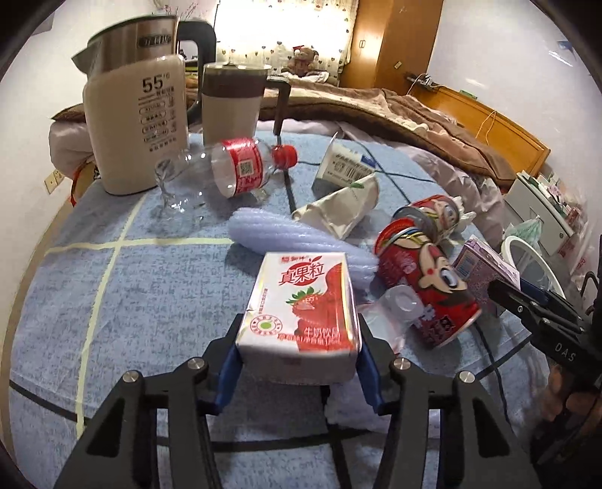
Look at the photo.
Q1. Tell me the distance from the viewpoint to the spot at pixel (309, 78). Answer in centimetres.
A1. The depth is 178.7 cm.

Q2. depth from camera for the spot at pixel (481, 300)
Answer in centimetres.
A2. 14.9 cm, roughly.

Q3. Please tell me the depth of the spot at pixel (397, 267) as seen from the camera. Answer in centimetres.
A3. I'd say 15.4 cm.

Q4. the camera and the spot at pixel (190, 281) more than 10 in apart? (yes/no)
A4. no

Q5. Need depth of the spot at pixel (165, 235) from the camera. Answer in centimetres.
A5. Depth: 17.9 cm.

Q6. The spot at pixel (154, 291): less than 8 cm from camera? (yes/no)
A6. no

